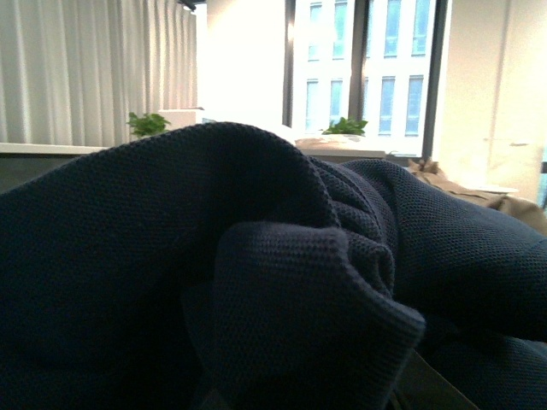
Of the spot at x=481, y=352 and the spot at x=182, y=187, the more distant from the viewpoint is the spot at x=481, y=352.
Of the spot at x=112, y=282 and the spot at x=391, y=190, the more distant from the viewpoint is the spot at x=391, y=190.
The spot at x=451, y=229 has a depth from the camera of 8 cm.
